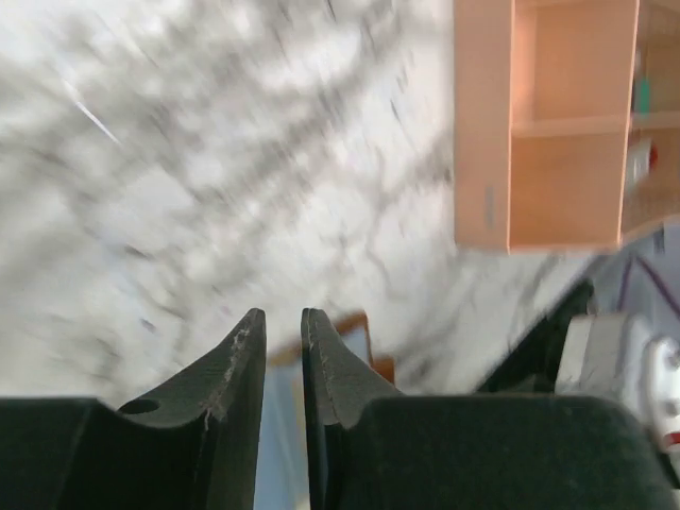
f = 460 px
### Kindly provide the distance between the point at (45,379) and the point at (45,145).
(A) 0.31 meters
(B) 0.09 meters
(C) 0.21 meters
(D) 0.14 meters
B

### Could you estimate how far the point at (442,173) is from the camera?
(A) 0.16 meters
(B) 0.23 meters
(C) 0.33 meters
C

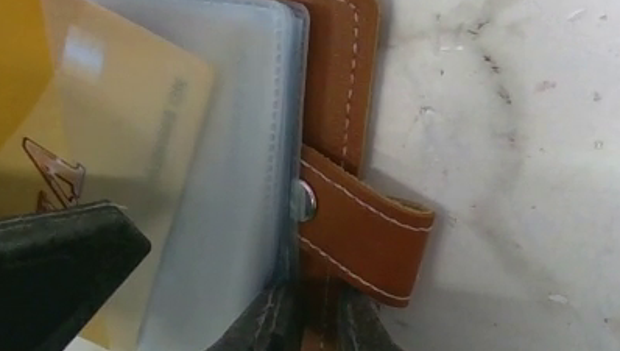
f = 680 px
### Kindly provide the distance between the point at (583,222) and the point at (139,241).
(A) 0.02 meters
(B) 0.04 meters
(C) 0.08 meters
C

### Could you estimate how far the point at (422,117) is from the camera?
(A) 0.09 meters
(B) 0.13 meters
B

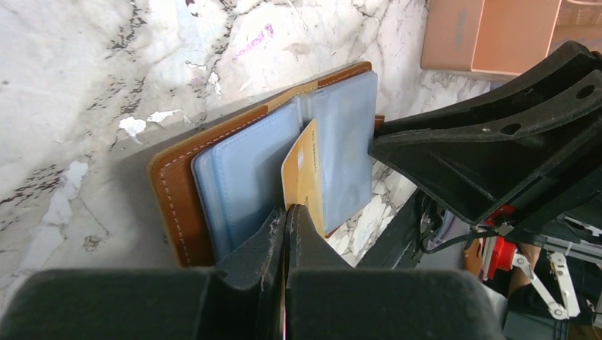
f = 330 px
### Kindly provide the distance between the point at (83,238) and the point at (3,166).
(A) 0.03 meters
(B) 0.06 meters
A

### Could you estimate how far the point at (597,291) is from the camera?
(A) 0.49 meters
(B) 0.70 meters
B

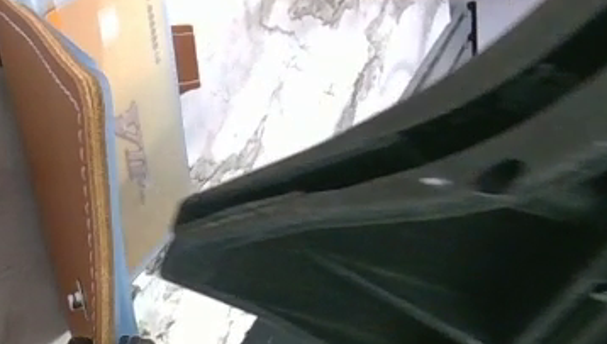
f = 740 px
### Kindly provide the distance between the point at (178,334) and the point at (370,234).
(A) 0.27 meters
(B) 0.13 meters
B

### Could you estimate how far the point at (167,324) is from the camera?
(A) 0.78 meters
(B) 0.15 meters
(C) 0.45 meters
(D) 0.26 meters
D

